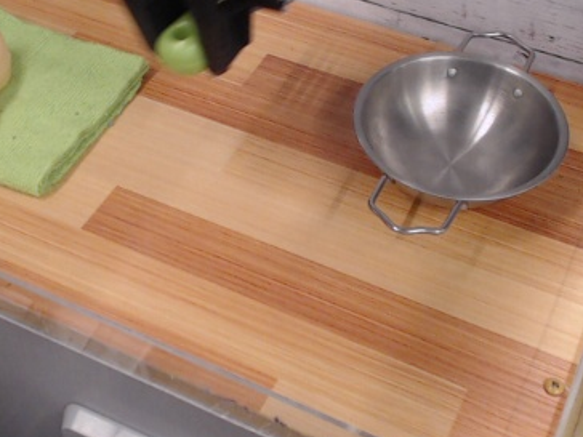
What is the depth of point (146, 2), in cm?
41.7
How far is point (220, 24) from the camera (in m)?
0.40
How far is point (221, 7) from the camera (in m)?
0.40
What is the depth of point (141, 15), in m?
0.42
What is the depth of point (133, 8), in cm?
41.9
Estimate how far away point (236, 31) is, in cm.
42.6
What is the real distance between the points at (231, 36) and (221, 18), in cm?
2.7
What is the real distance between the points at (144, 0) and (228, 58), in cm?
4.4
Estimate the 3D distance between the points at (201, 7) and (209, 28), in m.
0.01
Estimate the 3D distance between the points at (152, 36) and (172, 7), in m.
0.02
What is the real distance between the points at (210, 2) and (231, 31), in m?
0.04
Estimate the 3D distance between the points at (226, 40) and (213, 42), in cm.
1.6
